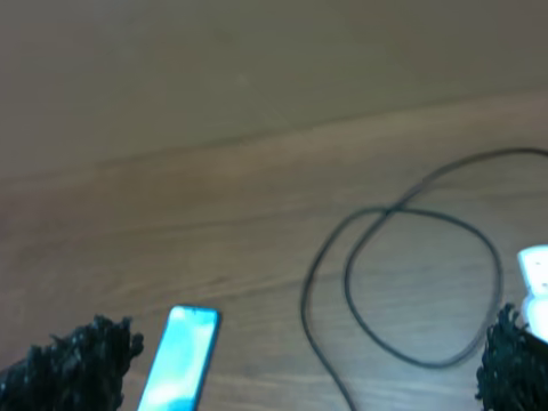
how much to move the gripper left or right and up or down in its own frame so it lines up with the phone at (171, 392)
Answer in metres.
0.163 metres left / 0.309 metres down
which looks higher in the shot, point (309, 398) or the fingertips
the fingertips
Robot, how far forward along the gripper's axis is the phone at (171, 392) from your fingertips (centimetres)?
22.8 centimetres
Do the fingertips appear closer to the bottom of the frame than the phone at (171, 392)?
no
